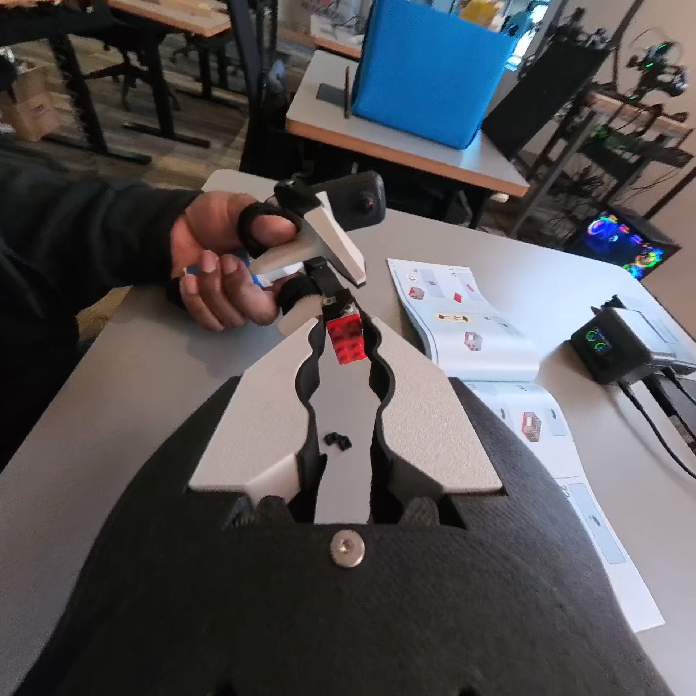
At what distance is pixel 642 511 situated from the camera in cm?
25.3

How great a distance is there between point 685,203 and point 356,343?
3.364m

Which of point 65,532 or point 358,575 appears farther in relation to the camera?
point 65,532

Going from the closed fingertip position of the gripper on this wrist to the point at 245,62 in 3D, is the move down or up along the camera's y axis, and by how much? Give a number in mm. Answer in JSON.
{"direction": "up", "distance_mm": 971}

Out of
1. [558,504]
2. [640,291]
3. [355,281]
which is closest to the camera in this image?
[558,504]

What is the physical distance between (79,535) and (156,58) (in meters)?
2.712

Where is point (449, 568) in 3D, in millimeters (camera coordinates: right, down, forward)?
(17, 37, 48)

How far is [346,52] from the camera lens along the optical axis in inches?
71.95

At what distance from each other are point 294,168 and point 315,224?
1235 mm

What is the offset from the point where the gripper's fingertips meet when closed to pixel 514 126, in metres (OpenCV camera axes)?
(0.643, -0.839, 0.974)

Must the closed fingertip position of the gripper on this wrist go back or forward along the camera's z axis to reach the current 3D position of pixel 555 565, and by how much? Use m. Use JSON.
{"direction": "back", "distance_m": 0.100}

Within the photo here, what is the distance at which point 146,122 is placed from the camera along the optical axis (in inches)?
86.38

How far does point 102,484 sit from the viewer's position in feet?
0.581

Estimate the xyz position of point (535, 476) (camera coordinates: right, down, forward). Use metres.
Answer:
(0.043, 0.030, 0.067)

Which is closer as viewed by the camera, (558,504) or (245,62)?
(558,504)

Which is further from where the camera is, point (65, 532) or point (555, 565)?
point (65, 532)

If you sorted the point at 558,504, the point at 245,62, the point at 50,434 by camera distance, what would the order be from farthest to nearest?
the point at 245,62 > the point at 50,434 > the point at 558,504

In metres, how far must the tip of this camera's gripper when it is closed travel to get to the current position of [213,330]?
0.139

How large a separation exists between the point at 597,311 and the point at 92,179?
0.623 metres

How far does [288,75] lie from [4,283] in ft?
17.439

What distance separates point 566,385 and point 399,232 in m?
0.300

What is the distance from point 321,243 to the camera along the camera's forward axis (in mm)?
167

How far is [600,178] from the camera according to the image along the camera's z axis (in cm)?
229.9

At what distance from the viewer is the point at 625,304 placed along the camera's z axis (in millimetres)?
435

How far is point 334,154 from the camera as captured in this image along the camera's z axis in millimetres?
936

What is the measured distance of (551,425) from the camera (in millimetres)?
272

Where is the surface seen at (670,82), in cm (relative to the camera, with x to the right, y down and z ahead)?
(187.2, -154.3, 169.7)
